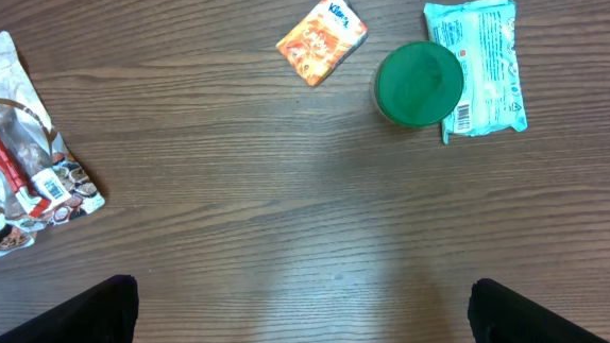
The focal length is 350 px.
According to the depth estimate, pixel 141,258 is 423mm from the camera.
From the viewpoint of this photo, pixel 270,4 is 345mm away.
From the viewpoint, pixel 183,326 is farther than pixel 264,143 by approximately 61mm.
